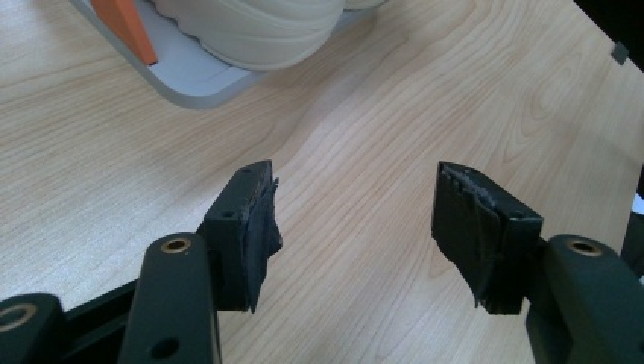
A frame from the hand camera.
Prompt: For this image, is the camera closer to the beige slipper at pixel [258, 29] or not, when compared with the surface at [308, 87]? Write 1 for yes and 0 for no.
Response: 1

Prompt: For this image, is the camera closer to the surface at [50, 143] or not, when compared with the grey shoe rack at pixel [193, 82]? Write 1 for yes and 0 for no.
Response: 1

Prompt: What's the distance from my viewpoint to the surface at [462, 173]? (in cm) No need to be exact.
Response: 9 cm

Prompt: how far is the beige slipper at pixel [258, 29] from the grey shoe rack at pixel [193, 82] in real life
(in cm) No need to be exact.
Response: 4 cm

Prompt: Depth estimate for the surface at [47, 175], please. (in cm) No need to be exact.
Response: 14 cm

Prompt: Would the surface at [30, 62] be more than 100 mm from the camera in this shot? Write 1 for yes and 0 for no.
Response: 1

